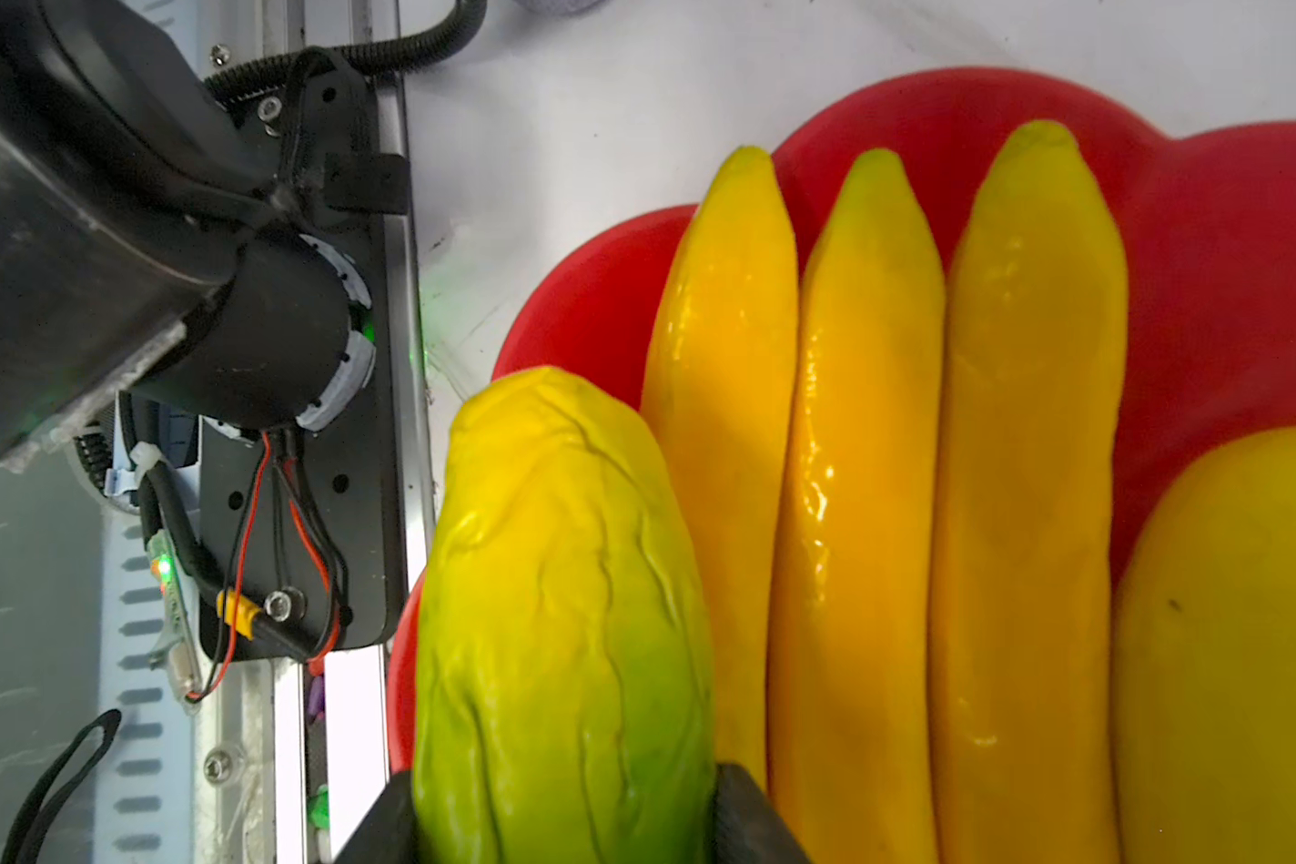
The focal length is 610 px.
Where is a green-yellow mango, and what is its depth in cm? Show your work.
Position in the image: (560, 627)
Opposite edges: (415, 689), (711, 689)
Apparent size = 711 - 415 = 296 px
True size ≈ 4.1 cm
Distance from the camera = focal length * true size / apparent size = 610 * 4.1 / 296 = 8.4 cm
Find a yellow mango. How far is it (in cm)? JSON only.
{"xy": [1288, 675], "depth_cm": 10.7}
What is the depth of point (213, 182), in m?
0.114
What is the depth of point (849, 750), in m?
0.121
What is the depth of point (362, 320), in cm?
20.7
